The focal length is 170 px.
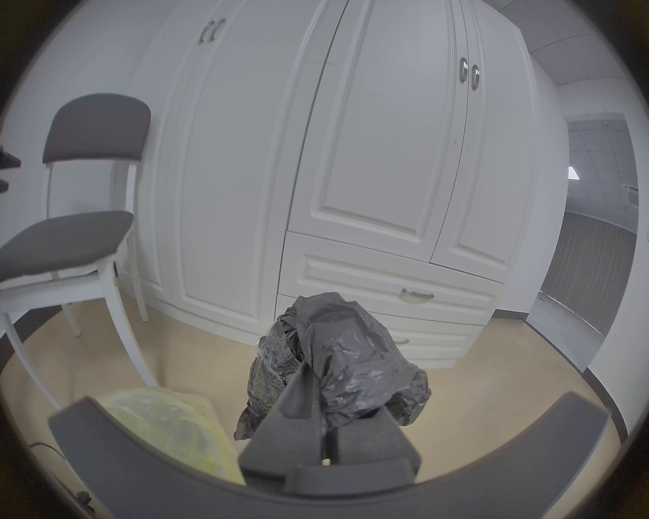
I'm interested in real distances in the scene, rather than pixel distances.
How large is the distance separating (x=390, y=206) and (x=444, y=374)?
74.6 cm

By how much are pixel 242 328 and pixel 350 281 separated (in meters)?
0.396

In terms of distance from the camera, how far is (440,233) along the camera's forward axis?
420mm

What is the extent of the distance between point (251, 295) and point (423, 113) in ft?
2.245

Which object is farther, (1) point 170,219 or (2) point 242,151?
(1) point 170,219

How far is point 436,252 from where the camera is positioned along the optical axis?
437 mm

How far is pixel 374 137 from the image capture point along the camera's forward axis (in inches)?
13.80

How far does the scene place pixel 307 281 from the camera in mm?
471

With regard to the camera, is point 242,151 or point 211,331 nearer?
point 242,151

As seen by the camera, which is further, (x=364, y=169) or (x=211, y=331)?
(x=211, y=331)

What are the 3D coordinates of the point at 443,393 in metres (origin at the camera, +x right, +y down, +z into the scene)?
(0.464, 0.518, 0.492)

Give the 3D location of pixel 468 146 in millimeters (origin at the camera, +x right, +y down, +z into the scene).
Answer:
(393, -307, 338)

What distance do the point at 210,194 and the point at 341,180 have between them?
34.3cm

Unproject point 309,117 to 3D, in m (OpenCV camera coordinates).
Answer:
(-0.033, -0.331, 0.338)

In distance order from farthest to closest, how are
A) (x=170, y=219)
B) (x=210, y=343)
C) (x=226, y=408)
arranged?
1. (x=210, y=343)
2. (x=170, y=219)
3. (x=226, y=408)

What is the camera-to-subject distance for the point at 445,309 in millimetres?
494

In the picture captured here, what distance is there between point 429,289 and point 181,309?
0.871 m

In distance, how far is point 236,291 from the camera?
0.491 m

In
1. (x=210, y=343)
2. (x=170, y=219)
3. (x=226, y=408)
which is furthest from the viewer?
(x=210, y=343)

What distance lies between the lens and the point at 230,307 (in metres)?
0.512

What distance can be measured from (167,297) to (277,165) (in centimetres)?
62.3

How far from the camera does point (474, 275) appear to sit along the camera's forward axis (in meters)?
0.459

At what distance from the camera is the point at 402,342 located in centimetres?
53.0
